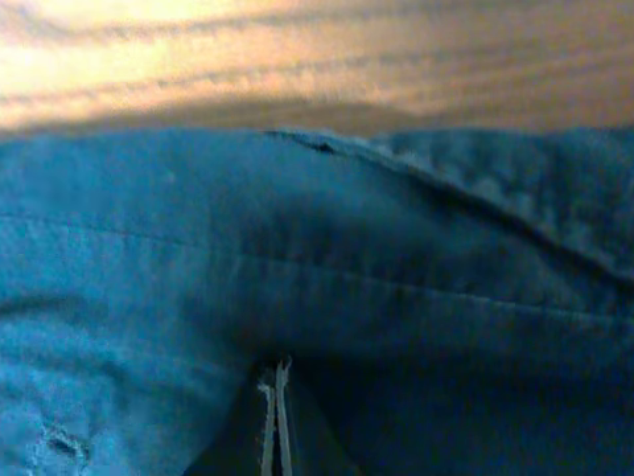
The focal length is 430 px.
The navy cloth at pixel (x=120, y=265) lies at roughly 117mm from the camera.
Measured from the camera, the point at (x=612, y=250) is 99mm away.
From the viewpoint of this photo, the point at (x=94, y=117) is 121mm away.
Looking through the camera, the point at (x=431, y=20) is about 103mm away.
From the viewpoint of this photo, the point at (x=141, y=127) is 118mm away.
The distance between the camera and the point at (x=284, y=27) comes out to 111mm.
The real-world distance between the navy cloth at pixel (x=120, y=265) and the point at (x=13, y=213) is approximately 41mm.
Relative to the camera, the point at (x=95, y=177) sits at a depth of 120mm.
